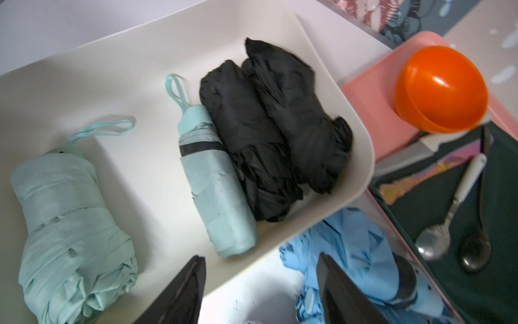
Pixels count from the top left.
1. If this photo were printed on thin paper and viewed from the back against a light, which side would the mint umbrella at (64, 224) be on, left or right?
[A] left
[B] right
B
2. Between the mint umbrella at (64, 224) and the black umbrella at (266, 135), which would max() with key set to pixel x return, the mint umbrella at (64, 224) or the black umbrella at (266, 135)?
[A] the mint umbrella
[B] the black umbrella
B
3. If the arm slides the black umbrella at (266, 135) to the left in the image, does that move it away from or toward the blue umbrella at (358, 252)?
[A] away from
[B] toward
A
